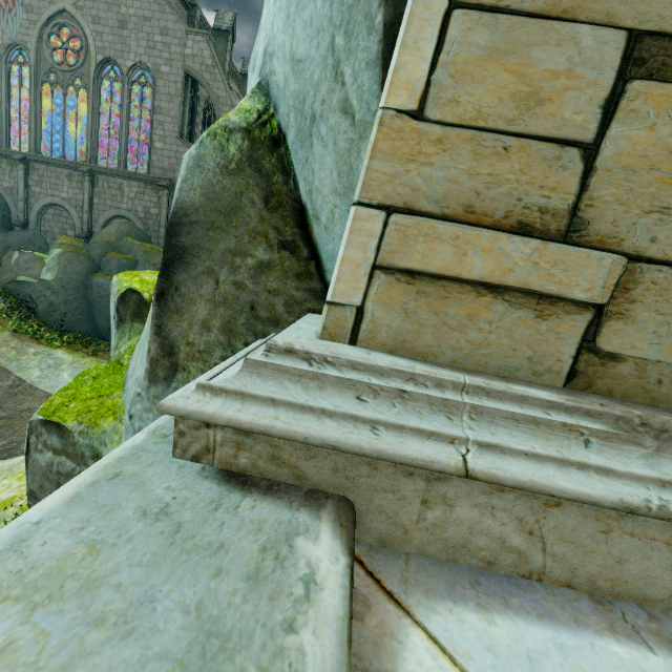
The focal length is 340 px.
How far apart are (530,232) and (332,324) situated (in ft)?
2.40

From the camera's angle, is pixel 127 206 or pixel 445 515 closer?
pixel 445 515

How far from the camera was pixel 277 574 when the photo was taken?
0.68 metres

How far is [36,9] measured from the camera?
72.8 feet

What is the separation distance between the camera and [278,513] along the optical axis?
84 centimetres

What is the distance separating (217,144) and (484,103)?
1.50 meters

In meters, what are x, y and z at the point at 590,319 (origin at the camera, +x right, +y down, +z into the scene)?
(0.86, -0.05, 1.13)

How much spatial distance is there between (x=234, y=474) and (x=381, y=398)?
0.48m

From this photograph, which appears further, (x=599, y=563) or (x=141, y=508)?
(x=599, y=563)

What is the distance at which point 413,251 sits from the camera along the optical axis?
1.15 m

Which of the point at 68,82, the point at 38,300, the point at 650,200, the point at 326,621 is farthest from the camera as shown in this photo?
the point at 68,82

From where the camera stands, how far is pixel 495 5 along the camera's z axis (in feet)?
3.48

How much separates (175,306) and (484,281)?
59.7 inches

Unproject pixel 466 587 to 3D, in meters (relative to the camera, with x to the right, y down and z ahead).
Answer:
(0.35, 0.67, 0.89)

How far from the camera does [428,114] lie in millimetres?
1104

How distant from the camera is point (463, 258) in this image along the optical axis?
3.74 feet

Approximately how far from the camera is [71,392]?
9.06ft

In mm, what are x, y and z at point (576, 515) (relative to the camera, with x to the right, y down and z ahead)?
(648, 482, 904)

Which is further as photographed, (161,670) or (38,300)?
(38,300)

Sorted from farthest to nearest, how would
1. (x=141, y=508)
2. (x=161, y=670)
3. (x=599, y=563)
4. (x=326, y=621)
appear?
(x=599, y=563) → (x=141, y=508) → (x=326, y=621) → (x=161, y=670)

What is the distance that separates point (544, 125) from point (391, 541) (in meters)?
1.38

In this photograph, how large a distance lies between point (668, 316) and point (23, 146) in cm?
4246

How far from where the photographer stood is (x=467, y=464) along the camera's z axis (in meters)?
0.88
